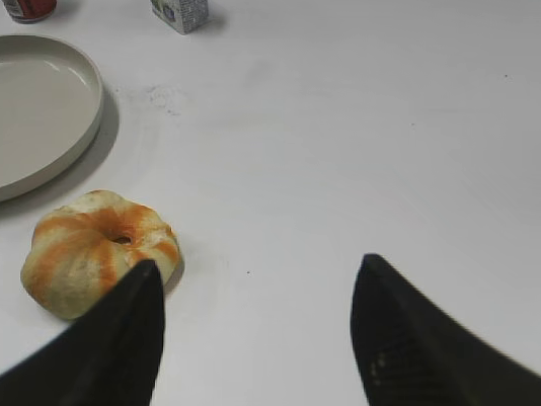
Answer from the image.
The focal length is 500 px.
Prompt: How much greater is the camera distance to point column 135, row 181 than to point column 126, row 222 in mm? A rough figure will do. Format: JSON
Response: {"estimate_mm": 73}

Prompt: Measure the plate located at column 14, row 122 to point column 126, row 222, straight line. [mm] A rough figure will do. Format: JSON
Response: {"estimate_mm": 214}

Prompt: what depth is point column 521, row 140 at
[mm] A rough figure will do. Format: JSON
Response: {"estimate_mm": 438}

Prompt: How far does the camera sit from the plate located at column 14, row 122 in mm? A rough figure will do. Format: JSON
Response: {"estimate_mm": 500}

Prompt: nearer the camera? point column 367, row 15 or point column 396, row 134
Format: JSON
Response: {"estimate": "point column 396, row 134"}

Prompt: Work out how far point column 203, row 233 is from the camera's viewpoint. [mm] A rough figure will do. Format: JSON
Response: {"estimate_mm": 410}

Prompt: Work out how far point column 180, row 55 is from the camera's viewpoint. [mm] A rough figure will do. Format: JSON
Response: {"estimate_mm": 555}

